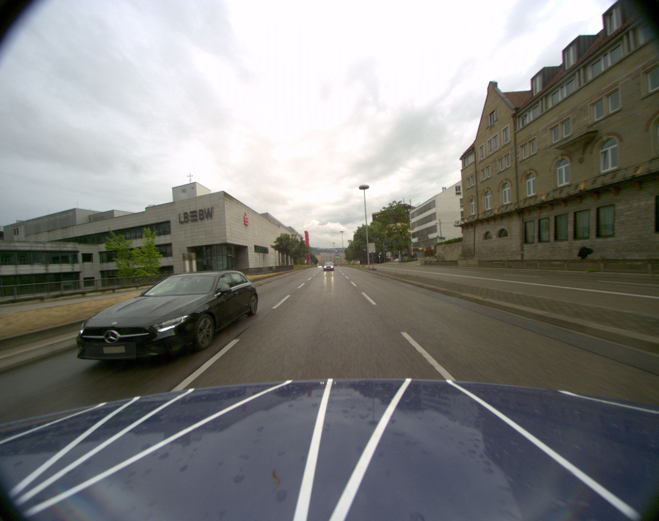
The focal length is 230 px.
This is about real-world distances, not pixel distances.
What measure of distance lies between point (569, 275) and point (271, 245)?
5246cm

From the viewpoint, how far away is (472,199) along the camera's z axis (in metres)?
33.5

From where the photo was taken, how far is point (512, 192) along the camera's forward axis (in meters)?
25.9

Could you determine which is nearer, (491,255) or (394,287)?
(394,287)

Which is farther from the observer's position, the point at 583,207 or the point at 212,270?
the point at 212,270

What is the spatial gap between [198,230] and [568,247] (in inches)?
1724

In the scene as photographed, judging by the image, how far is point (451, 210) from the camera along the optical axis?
59.7 m

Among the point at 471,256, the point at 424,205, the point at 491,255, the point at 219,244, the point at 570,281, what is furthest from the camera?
the point at 424,205

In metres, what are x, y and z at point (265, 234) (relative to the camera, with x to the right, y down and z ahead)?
(-15.07, -6.72, 53.71)

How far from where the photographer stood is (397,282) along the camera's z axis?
52.1 feet

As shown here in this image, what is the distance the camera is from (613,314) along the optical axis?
19.3 feet

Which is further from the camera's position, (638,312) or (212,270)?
(212,270)

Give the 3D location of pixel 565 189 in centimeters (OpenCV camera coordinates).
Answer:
(2036, -637, 2012)

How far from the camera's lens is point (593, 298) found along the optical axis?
7923 mm

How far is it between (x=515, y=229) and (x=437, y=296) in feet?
75.0

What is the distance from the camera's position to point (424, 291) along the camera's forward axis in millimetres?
11214

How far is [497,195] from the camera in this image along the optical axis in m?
28.4

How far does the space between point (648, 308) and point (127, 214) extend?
57801 millimetres

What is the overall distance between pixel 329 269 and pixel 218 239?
17207 mm

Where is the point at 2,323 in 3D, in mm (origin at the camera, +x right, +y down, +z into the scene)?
(-9766, 1782, 6875)

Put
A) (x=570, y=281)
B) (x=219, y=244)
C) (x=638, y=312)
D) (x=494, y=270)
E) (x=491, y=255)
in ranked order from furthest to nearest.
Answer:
(x=219, y=244)
(x=491, y=255)
(x=494, y=270)
(x=570, y=281)
(x=638, y=312)

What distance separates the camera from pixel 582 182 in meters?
18.8

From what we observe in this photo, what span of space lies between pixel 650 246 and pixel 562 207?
22.4 ft
